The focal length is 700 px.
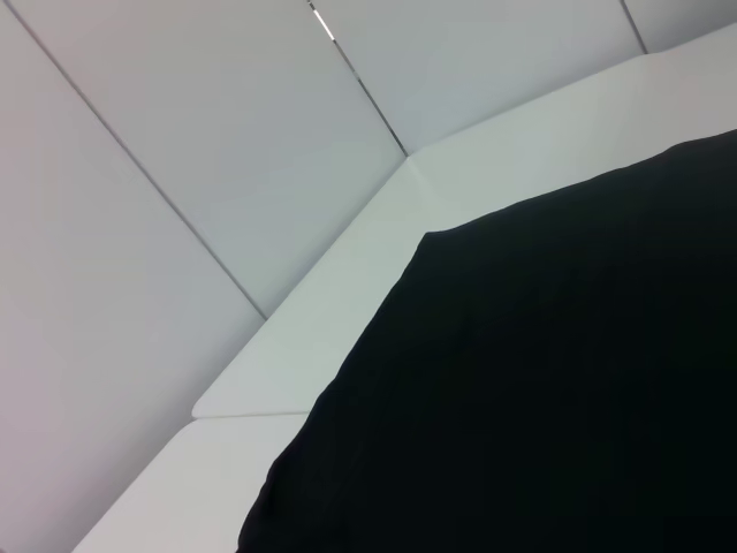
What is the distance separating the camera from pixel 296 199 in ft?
3.31

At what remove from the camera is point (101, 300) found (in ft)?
2.66

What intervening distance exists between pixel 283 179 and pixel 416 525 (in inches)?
26.02

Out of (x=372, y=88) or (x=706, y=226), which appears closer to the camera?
(x=706, y=226)

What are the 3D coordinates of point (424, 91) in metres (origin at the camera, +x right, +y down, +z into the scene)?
(0.075, -0.288, 1.074)

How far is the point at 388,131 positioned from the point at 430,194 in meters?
0.25

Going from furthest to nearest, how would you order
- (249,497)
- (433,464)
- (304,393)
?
(304,393), (249,497), (433,464)

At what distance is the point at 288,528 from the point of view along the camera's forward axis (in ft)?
1.64

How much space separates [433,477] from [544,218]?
0.31 m

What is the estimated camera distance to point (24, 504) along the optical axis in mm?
742

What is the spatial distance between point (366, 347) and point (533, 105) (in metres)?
0.50

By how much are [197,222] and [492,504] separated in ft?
2.01

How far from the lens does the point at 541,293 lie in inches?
21.98

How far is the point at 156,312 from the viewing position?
85.2 cm

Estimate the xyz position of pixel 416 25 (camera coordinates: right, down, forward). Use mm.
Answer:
(59, -364, 1008)

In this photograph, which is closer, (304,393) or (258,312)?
(304,393)

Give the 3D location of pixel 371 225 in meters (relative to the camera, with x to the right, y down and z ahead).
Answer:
(-0.006, -0.077, 0.988)

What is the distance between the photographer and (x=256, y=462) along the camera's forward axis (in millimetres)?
627

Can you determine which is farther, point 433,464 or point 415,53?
point 415,53

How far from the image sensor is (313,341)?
2.539 feet

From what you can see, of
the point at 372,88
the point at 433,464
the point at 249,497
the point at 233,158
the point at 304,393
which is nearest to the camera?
the point at 433,464

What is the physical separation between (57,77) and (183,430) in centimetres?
42.4

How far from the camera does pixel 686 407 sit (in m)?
0.38
